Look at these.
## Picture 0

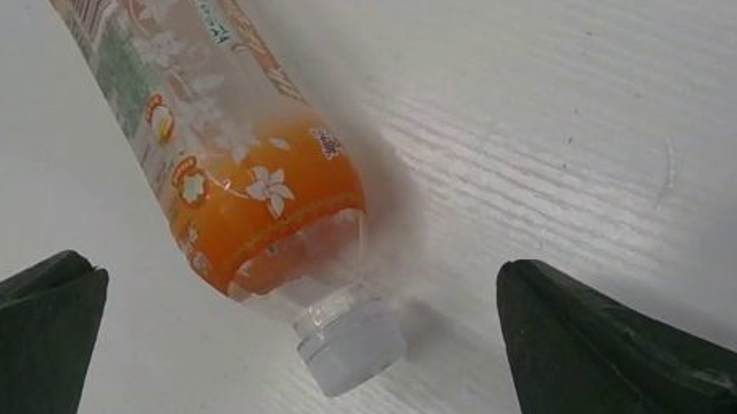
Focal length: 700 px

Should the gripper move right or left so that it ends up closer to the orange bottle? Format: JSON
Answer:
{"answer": "left"}
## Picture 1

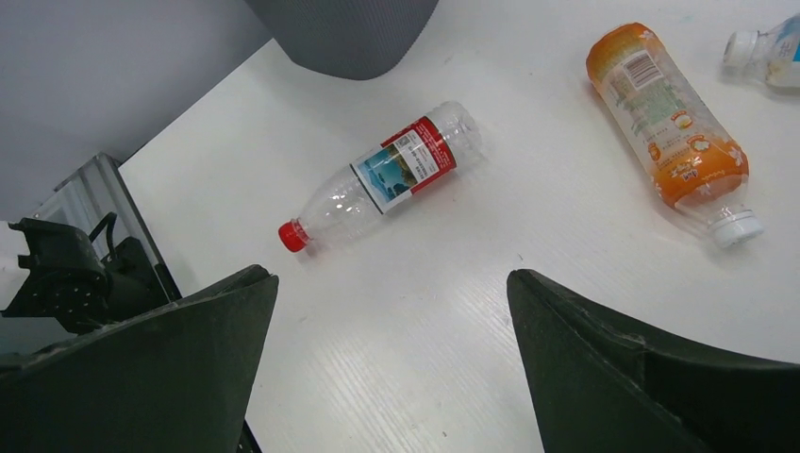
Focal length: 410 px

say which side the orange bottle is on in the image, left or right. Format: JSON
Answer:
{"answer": "right"}
